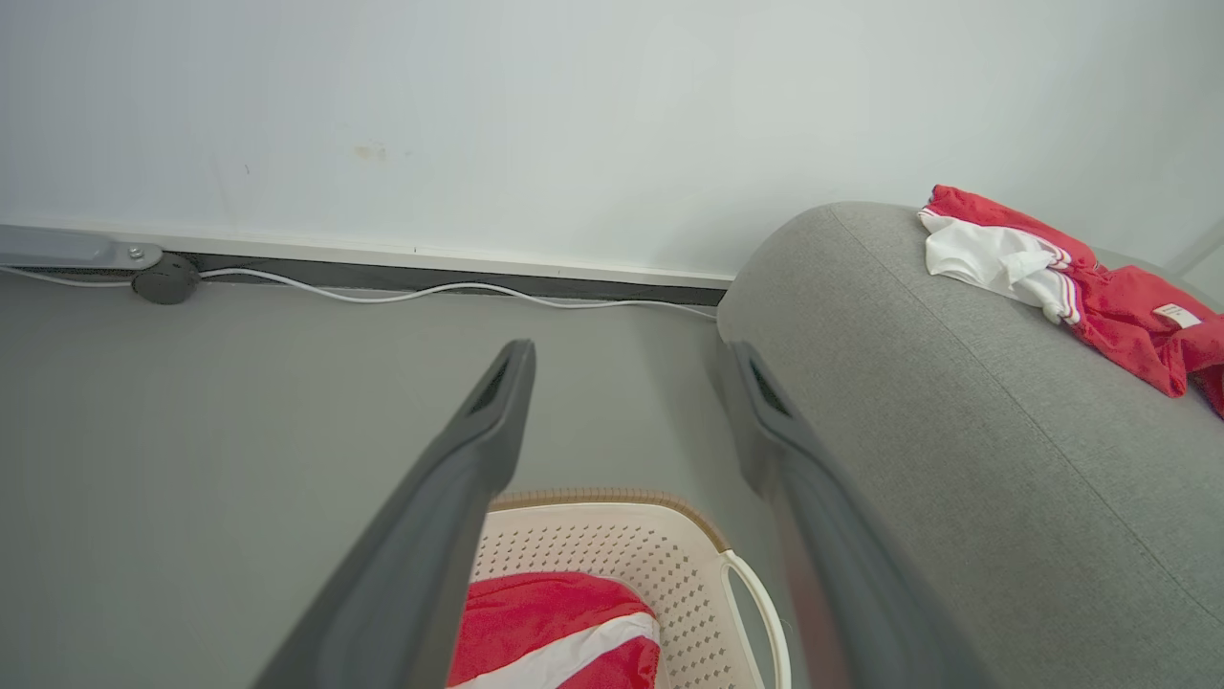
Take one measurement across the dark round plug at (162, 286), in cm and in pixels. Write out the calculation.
Actual size ~ 6.0 cm
Opposite edges: (144, 299), (193, 265)
Apparent size = sqrt((193 - 144)**2 + (299 - 265)**2) = 60 px
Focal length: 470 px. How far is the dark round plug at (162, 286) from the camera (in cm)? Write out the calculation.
Distance from the camera = focal length * actual size / apparent size = 470 * 6.0 / 60 = 47.0 cm
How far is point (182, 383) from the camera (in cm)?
42.6
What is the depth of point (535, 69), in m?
0.456
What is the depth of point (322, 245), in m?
0.526
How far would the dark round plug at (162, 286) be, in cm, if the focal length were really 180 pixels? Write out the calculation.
Distance from the camera = focal length * actual size / apparent size = 180 * 6.0 / 60 = 18.0 cm
